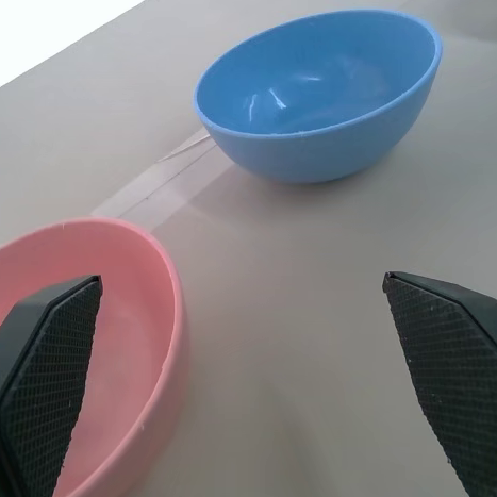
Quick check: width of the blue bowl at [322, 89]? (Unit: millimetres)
123 millimetres

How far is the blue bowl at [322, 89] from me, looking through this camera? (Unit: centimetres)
30.0 centimetres

